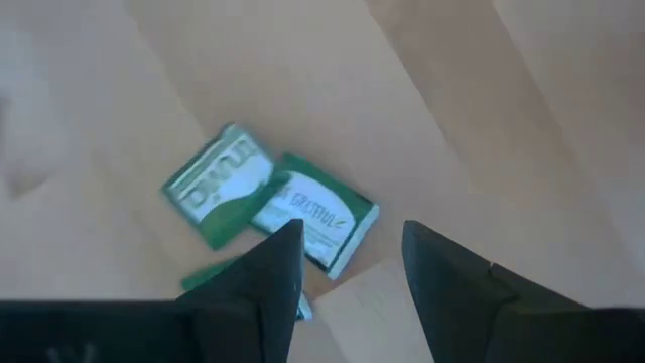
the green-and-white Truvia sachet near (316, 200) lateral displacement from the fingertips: Left 1.3 cm.
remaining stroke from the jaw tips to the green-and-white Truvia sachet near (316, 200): 3.9 cm.
